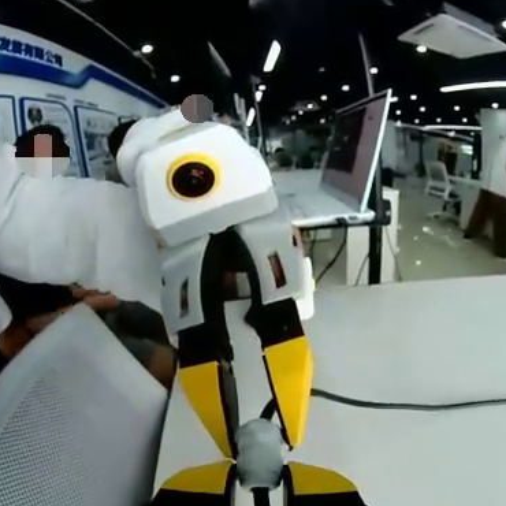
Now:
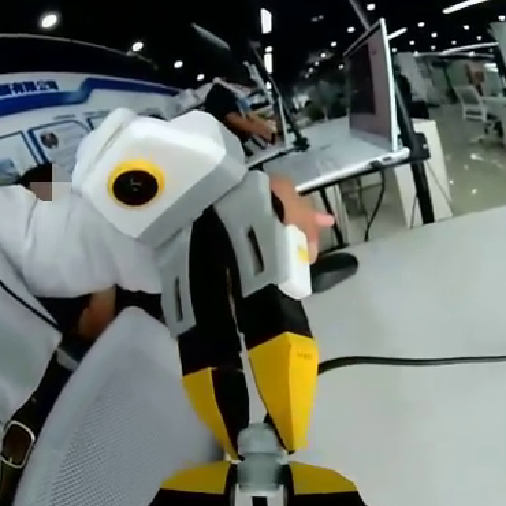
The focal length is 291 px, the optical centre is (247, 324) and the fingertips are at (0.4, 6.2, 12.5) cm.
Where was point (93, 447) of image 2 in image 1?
[22, 444]
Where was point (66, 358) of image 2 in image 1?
[4, 344]
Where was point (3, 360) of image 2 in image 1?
out of view
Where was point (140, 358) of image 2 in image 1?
[79, 359]
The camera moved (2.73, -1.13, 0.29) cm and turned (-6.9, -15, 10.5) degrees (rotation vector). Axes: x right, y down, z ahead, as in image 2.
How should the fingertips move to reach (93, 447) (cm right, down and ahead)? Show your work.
Match in image 1: (22, 444)
Lens distortion: too large to triangulate
Estimated depth ~ 24.0 cm
Right of the camera ~ -15.3 cm
Down from the camera ~ 12.3 cm
Offset = (right, down, depth) - fingertips = (-15.3, 12.3, 24.0) - (0.4, 6.2, 12.5) = (-15.7, 6.1, 11.5) cm
Between the fingers? no
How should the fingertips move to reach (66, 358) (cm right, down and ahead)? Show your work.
Match in image 1: (4, 344)
Lens distortion: too large to triangulate
Estimated depth ~ 27.9 cm
Right of the camera ~ -20.4 cm
Down from the camera ~ 3.9 cm
Offset = (right, down, depth) - fingertips = (-20.4, 3.9, 27.9) - (0.4, 6.2, 12.5) = (-20.8, -2.3, 15.4) cm
Between the fingers? no
